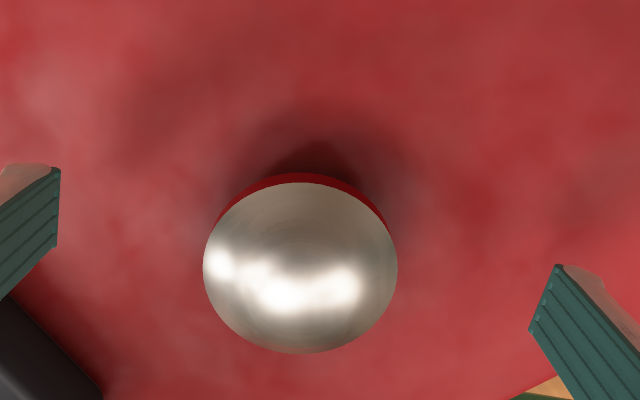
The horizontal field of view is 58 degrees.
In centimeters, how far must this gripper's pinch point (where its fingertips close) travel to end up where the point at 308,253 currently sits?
0.7

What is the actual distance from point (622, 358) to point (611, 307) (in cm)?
1.9

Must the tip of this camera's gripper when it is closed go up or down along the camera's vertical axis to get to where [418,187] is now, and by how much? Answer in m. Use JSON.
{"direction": "up", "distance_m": 0.020}

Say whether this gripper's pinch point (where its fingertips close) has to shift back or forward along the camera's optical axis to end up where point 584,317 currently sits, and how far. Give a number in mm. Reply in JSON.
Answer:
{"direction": "back", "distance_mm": 19}

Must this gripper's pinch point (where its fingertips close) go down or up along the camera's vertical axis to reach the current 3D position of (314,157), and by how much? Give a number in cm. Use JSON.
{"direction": "up", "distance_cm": 3.0}

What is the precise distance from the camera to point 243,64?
179 millimetres

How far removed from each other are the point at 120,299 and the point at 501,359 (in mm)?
144

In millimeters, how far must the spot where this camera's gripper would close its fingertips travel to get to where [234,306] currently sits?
28

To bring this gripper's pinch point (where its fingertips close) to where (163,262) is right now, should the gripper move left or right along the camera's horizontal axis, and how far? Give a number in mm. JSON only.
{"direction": "left", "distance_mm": 52}

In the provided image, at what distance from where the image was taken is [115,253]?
0.202 metres

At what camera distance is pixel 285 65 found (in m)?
0.179

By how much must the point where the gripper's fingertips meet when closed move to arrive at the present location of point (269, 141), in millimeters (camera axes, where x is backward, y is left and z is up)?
(-16, 13, 35)

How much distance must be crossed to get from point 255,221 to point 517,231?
9.4cm

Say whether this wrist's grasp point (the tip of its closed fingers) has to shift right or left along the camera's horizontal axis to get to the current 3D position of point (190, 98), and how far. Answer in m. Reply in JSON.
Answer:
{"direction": "left", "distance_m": 0.038}

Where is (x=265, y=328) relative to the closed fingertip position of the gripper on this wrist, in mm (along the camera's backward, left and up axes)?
(-2, 13, -23)

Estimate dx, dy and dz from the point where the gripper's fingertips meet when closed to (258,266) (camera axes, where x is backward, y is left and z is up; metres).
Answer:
(0.006, 0.014, -0.003)

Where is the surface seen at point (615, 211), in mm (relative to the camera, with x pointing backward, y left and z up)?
(-200, -102, -4)

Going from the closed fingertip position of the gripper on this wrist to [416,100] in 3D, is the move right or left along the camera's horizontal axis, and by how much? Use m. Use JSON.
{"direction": "right", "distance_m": 0.034}

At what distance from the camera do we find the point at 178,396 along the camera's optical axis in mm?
226

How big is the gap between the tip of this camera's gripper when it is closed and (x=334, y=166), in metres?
0.034
